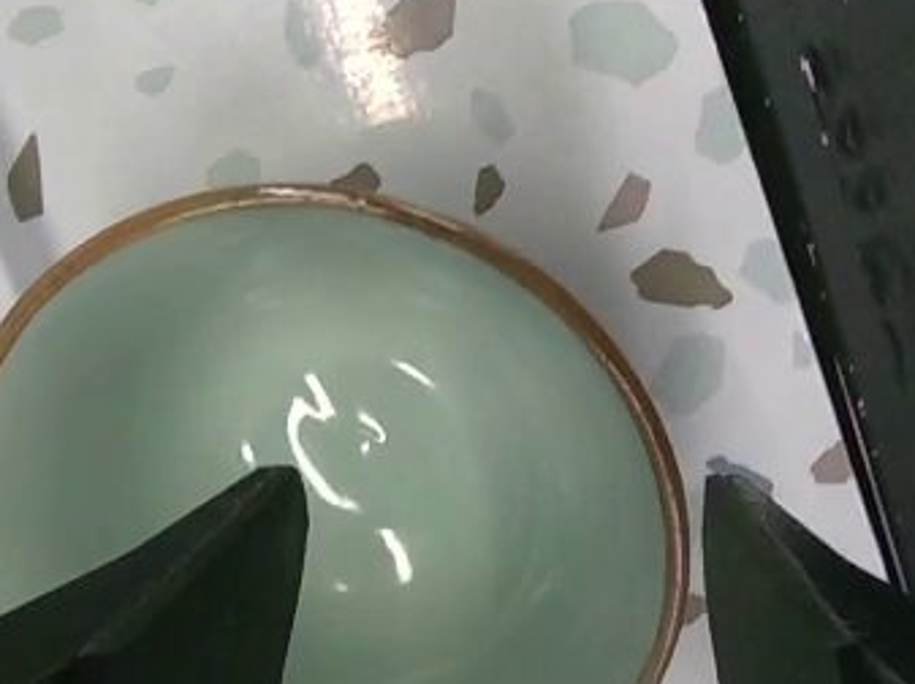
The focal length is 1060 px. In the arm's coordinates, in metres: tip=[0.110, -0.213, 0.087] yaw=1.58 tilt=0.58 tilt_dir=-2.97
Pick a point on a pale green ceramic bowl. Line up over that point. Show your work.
Pale green ceramic bowl: pixel (354, 337)
Spot straight below the gripper: (535, 395)
Offset right in the picture ≈ -0.035 m
Offset up in the picture ≈ 0.006 m
Picture right, in the arm's axes = (cos(yaw), sin(yaw)) = (cos(1.58), sin(1.58)) = (-0.009, 1.000)
Picture up, in the arm's axes = (-sin(yaw), cos(yaw)) = (-1.000, -0.009)
Move = offset right × picture right + offset up × picture up = -0.035 × (-0.009, 1.000) + 0.006 × (-1.000, -0.009) = (-0.006, -0.035) m
Target = tip + move = (0.110, -0.213) + (-0.006, -0.035) = (0.104, -0.248) m
Distance to move = √((-0.006)² + (-0.035)²) = 0.036 m
Lined up to begin with (within 0.02 m)? 0.036 ≥ 0.02, so no
